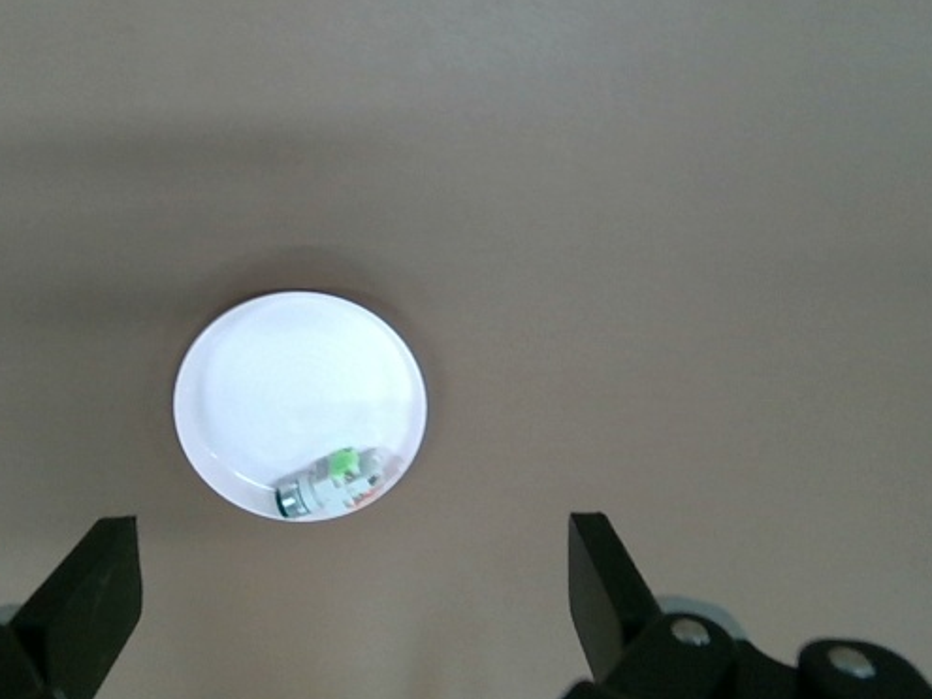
- Should the end effector go left or right so it's aligned with the plate located at (298, 377)?
- Looks like left.
- How far past the fingertips, in the pointing direction, is the plate located at (298, 377)?
- Approximately 14.8 in.
